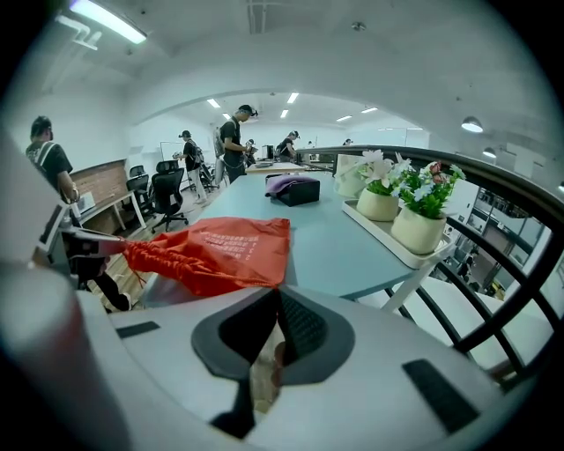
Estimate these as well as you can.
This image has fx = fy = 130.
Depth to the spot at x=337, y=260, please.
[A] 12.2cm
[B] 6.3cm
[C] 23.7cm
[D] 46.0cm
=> C
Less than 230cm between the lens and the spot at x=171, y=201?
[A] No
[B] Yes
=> B
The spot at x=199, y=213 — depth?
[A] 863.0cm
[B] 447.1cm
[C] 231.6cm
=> C
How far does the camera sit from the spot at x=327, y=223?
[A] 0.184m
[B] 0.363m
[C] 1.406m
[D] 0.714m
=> B
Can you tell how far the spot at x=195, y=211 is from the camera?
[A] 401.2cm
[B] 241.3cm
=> B
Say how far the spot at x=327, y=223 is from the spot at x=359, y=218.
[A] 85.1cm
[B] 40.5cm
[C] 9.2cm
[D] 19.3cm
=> C
